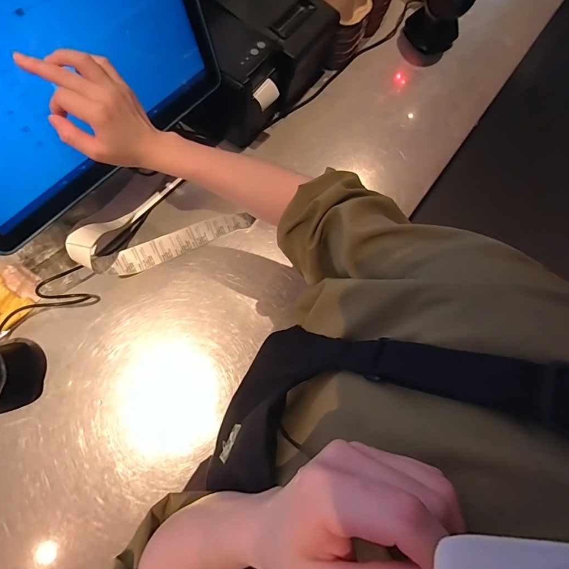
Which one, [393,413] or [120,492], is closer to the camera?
[393,413]

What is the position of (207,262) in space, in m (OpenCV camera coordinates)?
(-0.133, -0.037, 0.565)

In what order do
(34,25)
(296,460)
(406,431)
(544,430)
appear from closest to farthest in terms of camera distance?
(544,430) < (406,431) < (296,460) < (34,25)

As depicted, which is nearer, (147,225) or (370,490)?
(370,490)

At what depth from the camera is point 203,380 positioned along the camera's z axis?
20.85 inches

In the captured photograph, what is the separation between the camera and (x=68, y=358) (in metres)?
0.506

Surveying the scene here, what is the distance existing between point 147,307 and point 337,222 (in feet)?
1.221

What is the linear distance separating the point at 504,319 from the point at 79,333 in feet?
1.794

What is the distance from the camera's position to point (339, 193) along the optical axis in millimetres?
328

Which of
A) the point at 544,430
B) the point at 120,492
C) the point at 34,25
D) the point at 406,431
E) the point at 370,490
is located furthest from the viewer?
the point at 120,492

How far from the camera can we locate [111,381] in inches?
20.01

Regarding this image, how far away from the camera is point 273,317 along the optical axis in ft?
1.813

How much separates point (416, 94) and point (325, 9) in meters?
0.299

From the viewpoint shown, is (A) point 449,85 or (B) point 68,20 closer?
(B) point 68,20

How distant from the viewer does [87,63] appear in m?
0.297

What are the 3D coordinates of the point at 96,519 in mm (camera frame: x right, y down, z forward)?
(-253, 313, 455)

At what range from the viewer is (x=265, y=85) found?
1.742 ft

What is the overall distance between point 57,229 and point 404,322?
21.83 inches

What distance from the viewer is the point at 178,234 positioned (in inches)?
21.27

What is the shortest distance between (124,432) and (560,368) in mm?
513

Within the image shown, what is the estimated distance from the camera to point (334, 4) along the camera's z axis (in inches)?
22.54

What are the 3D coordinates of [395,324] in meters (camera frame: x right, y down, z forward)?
(0.078, 0.028, 0.256)

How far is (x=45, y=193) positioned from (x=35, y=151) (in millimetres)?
53
